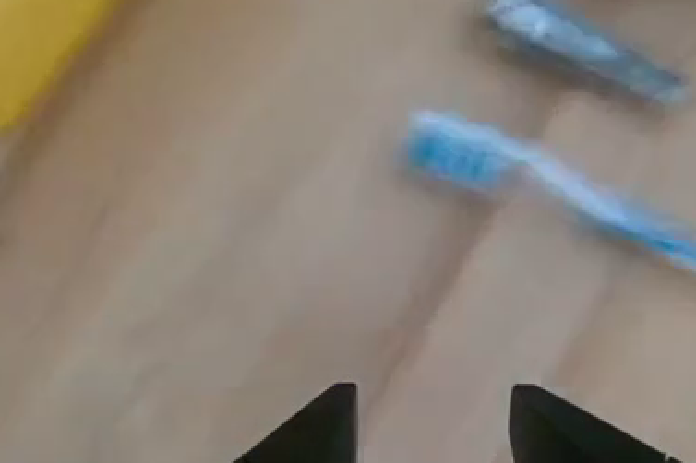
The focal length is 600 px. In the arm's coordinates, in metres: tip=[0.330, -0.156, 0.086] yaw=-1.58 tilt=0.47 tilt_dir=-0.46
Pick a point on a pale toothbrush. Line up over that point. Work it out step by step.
Pale toothbrush: pixel (599, 214)
Going straight down, the gripper lands at: (355, 390)
Error right in the image ≈ 0.086 m
Error up in the image ≈ 0.061 m
Image right, in the arm's axes = (cos(yaw), sin(yaw)) = (cos(-1.58), sin(-1.58)) = (-0.009, -1.000)
Image up, in the arm's axes = (-sin(yaw), cos(yaw)) = (1.000, -0.009)
Move = error right * image right + error up * image up = 0.086 * (-0.009, -1.000) + 0.061 * (1.000, -0.009) = (0.060, -0.087) m
New position = tip + move = (0.330, -0.156) + (0.060, -0.087) = (0.390, -0.243) m
Distance to move = sqrt(0.060^2 + (-0.087)^2) = 0.106 m
Lined up already (within 0.02 m)? 0.106 >= 0.02, so no
